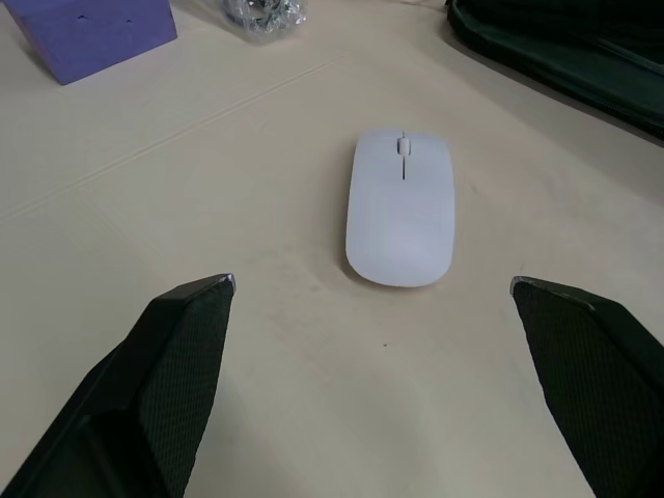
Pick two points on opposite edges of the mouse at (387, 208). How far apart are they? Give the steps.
True span ≈ 5.8 cm
Endpoints: (348, 207), (454, 211)
Apparent span = √((454 - 348)² + (211 - 207)²) = 106 px
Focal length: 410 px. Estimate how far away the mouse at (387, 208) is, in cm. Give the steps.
Depth = focal length × true span / apparent span = 410 × 5.8 / 106 = 22.4 cm
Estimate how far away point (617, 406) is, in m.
0.065
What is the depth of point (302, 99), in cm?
30.3
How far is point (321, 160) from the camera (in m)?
0.264
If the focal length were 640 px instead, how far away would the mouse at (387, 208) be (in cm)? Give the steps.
Depth = focal length × true span / apparent span = 640 × 5.8 / 106 = 35.0 cm
